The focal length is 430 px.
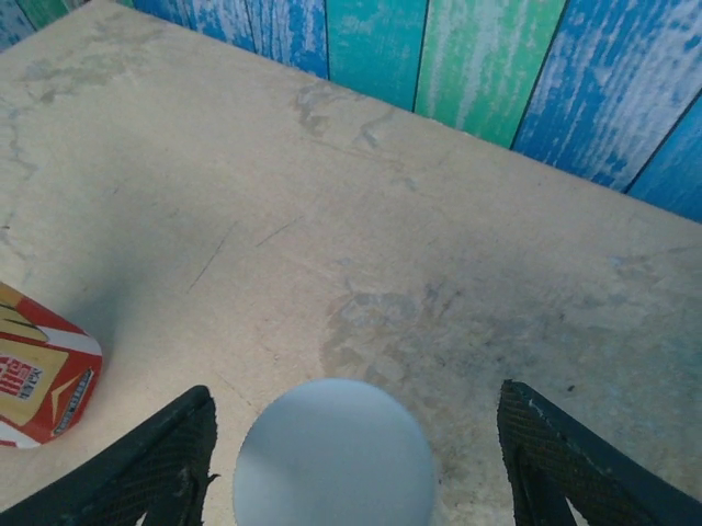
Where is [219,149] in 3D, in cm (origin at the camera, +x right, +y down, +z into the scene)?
(-11.0, -9.3, 36.0)

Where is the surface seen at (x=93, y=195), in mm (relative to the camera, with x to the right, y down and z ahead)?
(-204, -52, 338)

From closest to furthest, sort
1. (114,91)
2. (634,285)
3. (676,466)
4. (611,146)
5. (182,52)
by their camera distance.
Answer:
(676,466) < (634,285) < (611,146) < (114,91) < (182,52)

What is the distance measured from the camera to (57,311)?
0.285 metres

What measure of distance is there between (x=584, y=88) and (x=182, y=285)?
311mm

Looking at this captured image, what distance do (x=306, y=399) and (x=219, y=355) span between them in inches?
7.52

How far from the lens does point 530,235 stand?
0.303 meters

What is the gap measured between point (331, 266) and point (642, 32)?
0.790ft

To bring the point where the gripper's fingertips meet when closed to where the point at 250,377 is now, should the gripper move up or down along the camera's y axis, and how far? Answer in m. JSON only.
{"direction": "down", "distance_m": 0.037}

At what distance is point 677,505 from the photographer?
51 millimetres

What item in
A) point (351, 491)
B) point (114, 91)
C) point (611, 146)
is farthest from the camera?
point (114, 91)

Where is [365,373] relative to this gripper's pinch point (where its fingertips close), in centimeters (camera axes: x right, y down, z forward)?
(0.7, 3.4, 16.0)

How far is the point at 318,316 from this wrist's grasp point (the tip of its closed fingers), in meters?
0.182

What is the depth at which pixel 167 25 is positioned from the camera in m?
0.467

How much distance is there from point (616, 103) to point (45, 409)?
39.6 cm

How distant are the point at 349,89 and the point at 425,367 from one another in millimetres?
267

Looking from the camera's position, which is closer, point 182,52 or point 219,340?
point 219,340

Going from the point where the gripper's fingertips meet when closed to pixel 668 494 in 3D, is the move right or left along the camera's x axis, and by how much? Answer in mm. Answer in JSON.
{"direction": "right", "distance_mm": 38}

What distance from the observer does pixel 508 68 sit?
12.59 inches

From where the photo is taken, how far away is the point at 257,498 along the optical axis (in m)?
0.078

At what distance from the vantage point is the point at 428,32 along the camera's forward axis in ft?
1.099

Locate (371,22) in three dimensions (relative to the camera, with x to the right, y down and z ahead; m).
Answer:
(0.017, -0.199, 0.357)

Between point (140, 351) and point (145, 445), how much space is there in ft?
0.738

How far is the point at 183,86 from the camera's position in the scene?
0.408m

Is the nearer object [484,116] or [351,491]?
[351,491]

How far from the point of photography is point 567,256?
0.957 feet

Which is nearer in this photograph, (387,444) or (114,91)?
(387,444)
